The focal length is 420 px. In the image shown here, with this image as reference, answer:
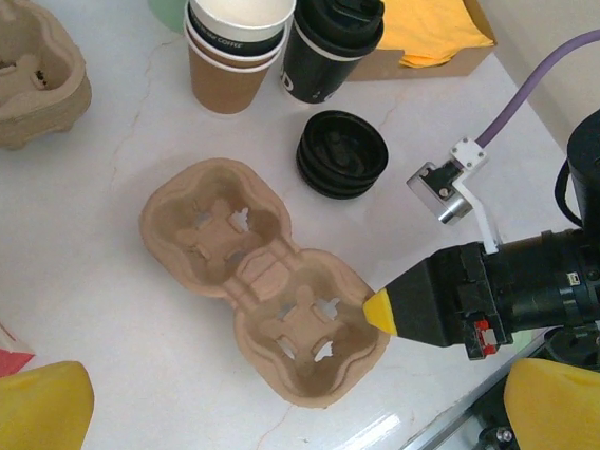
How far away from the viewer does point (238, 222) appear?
37.3 cm

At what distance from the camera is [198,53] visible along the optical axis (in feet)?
1.134

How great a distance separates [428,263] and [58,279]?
0.291m

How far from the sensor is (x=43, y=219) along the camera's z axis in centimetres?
34.9

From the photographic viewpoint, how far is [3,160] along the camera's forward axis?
35.5 cm

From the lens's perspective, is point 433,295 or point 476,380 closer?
point 433,295

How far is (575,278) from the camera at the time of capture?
23.4 centimetres

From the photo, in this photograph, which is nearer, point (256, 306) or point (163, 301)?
point (256, 306)

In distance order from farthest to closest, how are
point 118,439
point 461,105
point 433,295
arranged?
point 461,105
point 118,439
point 433,295

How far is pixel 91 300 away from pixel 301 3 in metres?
0.315

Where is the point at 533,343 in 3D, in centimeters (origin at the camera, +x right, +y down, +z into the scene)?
(25.8, 13.1, 45.9)

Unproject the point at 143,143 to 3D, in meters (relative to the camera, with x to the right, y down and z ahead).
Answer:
(-0.153, -0.080, 0.400)

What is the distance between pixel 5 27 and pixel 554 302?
440 millimetres

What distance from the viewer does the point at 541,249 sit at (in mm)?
250

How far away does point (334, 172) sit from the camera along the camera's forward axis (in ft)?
1.293

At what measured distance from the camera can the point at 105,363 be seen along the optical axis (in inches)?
12.83

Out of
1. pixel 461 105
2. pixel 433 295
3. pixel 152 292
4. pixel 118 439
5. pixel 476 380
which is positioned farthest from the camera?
pixel 461 105

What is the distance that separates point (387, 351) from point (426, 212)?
0.165 metres

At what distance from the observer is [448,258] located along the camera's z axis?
0.257 metres

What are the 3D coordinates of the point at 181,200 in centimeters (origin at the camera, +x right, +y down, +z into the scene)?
(-9.6, -2.0, 33.5)

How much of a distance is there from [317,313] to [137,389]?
0.158m

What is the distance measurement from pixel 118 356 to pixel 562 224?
53.4cm

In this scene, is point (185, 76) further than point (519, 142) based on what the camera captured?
No
